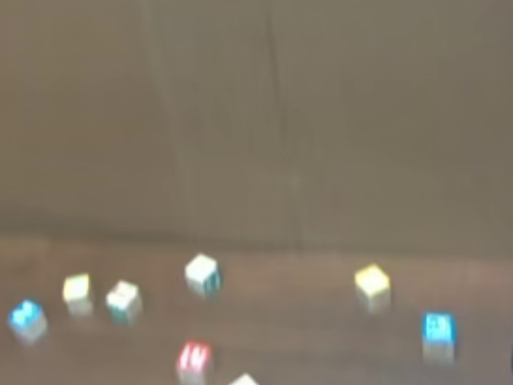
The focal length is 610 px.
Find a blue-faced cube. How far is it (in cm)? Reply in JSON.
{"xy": [438, 322], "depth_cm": 61.4}
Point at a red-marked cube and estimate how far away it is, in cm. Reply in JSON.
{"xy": [196, 359], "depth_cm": 62.9}
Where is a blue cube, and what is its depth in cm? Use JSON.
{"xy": [29, 322], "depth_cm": 72.6}
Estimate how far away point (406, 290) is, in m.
0.70
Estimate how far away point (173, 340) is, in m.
0.70
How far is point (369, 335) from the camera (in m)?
0.66
